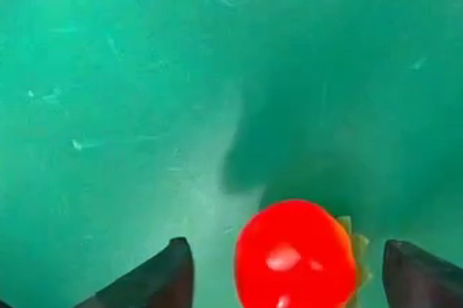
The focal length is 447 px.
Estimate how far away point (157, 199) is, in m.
0.131
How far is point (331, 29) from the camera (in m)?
0.098
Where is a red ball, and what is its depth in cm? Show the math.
Position in the image: (290, 266)
Endpoints: (235, 268), (360, 268)
Apparent size = 360 - 235 = 125 px
Real size ≈ 2.8 cm
Depth = focal length · real size / apparent size = 447 · 2.8 / 125 = 10.0 cm
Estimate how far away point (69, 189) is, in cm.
13.7
